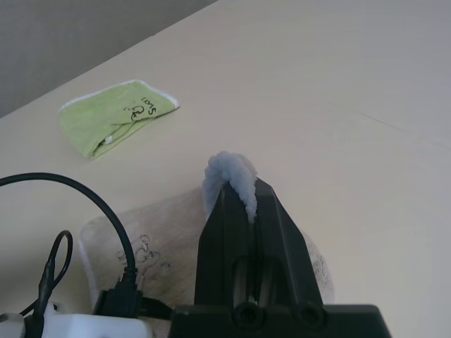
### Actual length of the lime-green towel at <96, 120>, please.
0.163 metres.

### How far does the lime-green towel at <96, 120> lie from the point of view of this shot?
0.447 metres.

